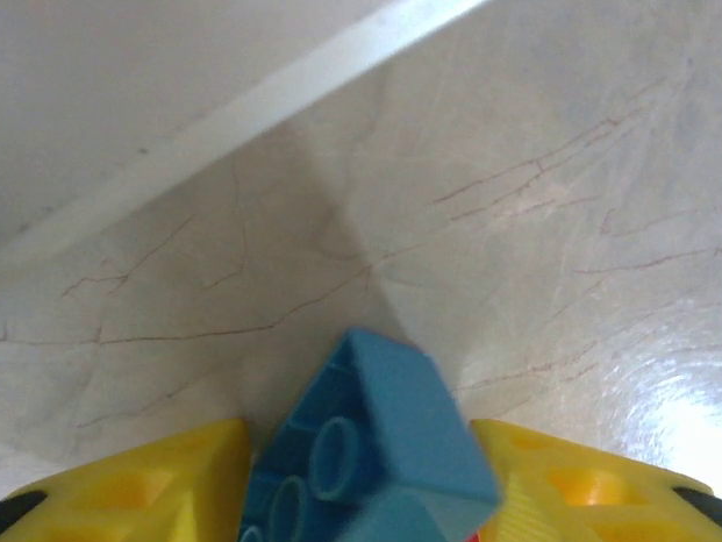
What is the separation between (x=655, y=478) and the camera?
0.215ft

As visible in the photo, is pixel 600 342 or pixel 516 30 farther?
pixel 600 342

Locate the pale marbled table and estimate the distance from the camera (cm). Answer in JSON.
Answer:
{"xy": [512, 223], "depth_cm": 7.8}

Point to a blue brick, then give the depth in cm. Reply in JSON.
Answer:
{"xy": [378, 439], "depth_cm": 6.2}

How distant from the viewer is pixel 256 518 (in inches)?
3.48

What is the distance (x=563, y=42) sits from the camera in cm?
6.5

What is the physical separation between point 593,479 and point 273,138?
0.232 ft

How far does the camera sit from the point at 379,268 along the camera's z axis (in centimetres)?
7.9

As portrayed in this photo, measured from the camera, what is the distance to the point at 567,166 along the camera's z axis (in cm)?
7.5

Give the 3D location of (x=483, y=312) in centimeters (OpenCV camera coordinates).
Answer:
(2.3, 0.8, 8.6)

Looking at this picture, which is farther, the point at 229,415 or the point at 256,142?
the point at 229,415

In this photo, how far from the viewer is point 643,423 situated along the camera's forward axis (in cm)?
10.7

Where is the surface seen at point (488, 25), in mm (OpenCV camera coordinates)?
(18, -34, 63)

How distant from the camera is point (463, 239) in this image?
0.078 metres

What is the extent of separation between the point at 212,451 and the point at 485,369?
0.054 meters

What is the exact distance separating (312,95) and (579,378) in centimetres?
7.9

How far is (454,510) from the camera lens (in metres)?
0.061
